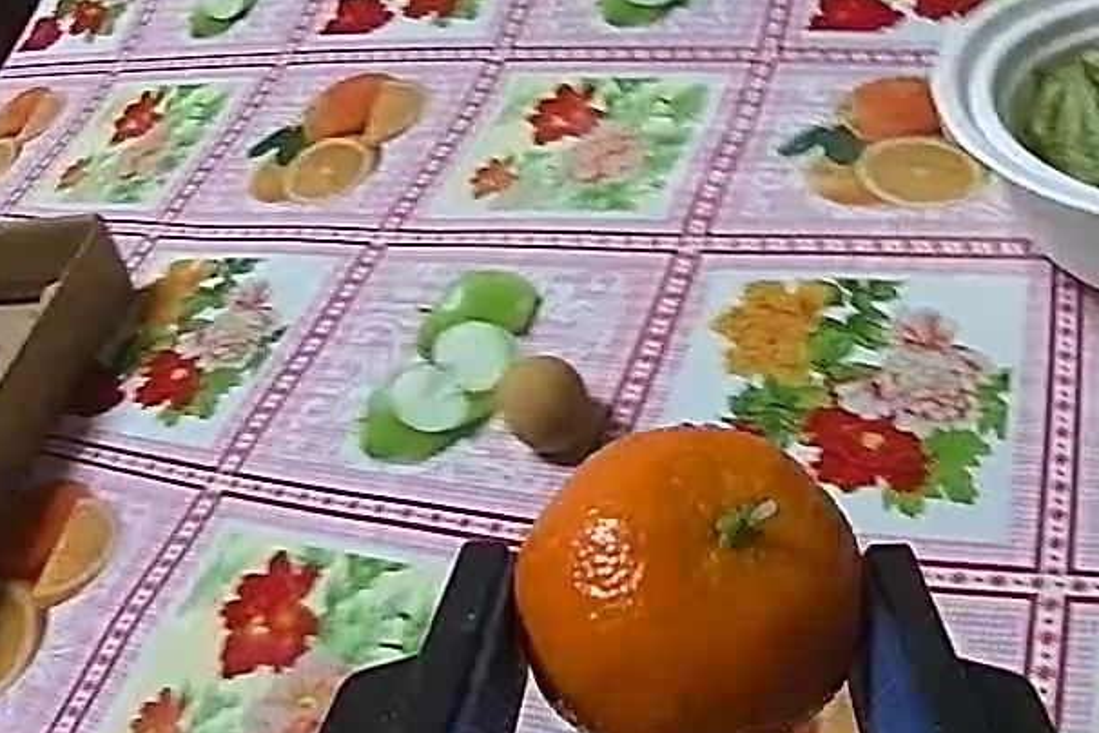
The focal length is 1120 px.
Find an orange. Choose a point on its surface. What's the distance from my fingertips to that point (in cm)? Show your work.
Where the fingertips would meet: pixel (688, 595), depth ≈ 12.9 cm
Orange: pixel (695, 574), depth ≈ 10.3 cm
Ahead = object depth - fingertip depth = 10.3 - 12.9 = -2.6 cm
Right of the fingertips ≈ 0.0 cm
Down from the fingertips ≈ -1.0 cm
Straight-line distance = sqrt(ahead^2 + right^2 + down^2) = sqrt((-2.6)^2 + 0.0^2 + (-1.0)^2) = 2.8 cm
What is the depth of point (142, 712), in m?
0.26
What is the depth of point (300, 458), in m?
0.33
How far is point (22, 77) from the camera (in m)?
0.58
